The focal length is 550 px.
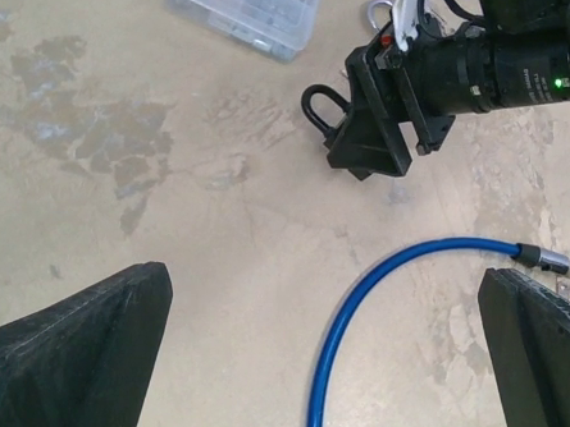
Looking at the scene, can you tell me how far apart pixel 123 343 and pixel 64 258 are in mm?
309

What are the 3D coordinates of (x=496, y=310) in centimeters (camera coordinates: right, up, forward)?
(5.1, -2.3, 12.8)

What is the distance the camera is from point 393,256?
1.652ft

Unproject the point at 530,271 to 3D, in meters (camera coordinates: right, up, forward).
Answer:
(0.262, -0.062, 0.565)

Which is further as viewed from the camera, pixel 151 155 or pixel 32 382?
pixel 151 155

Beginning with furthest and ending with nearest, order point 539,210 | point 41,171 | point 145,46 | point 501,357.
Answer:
point 539,210 > point 145,46 > point 41,171 > point 501,357

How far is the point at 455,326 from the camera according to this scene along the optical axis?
0.508 metres

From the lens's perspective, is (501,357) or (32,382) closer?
(32,382)

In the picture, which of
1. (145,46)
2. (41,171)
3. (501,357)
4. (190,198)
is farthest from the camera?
(145,46)

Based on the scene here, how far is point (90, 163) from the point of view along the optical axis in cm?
43.7

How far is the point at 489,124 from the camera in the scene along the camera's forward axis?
0.617m

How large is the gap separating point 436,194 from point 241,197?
0.206 meters

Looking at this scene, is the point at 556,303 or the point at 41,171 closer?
the point at 556,303

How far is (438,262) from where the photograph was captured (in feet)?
1.721

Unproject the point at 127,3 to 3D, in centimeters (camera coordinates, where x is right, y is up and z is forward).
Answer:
(-13.7, 18.6, 49.6)

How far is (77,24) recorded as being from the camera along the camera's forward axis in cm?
47.1

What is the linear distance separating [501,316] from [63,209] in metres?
0.361

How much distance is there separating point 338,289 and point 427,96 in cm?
18.5

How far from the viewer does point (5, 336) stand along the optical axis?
0.322 feet

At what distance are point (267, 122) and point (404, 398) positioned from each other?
10.62 inches

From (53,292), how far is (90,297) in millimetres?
308

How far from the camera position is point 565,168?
0.644 metres

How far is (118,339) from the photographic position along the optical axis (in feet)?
0.393
